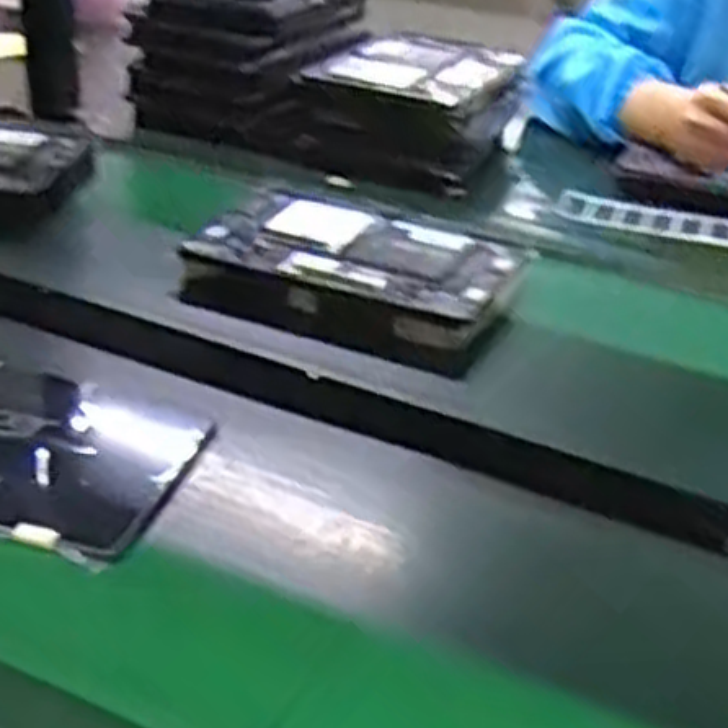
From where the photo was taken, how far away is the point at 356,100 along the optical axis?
1269 mm

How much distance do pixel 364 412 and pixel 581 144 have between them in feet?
2.179

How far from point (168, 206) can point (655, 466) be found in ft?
1.890

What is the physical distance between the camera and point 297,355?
95.8 centimetres

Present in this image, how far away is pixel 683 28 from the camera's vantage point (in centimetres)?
140.1

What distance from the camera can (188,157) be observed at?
123.3 centimetres

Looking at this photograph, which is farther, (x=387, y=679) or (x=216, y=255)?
(x=216, y=255)

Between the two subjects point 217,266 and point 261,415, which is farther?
point 217,266

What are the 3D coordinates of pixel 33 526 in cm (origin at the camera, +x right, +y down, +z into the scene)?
(-19.3, 9.5, 69.3)

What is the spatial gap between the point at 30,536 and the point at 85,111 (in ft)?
2.307

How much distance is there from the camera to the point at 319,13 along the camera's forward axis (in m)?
1.294

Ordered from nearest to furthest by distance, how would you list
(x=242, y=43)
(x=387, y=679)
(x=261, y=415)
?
(x=387, y=679) → (x=261, y=415) → (x=242, y=43)

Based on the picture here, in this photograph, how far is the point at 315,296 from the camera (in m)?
0.979

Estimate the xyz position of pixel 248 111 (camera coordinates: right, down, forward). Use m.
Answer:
(-0.120, -0.259, 1.270)

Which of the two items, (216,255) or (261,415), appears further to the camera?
(216,255)

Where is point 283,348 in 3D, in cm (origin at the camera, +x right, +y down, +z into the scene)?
(-6.5, -1.2, 96.3)

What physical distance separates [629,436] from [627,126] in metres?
0.476

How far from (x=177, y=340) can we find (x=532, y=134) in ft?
1.952

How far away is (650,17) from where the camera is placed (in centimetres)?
141.9

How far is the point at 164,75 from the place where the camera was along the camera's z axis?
1.279 metres

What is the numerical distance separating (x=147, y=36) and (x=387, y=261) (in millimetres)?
425

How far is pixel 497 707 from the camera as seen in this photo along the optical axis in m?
0.582

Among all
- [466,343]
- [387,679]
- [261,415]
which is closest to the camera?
[387,679]
